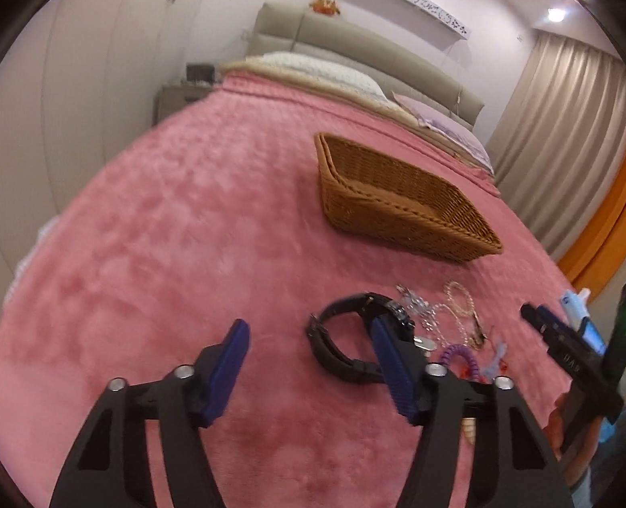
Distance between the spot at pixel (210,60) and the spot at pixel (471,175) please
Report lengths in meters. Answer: Estimated: 1.954 m.
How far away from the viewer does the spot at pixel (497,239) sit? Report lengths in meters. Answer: 0.297 m, roughly.
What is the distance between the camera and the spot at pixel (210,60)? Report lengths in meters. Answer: The camera is 1.306 m from the spot at pixel (210,60).
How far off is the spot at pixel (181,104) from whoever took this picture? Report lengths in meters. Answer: Around 1.217 m.
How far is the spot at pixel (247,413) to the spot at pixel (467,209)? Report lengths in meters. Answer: I'd say 0.429 m.
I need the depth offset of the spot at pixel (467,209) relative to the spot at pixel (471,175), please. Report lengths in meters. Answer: Roughly -0.777 m.
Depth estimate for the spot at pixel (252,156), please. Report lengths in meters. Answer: Looks like 0.336 m.
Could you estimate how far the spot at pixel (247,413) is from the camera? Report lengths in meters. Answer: Maybe 0.114 m.
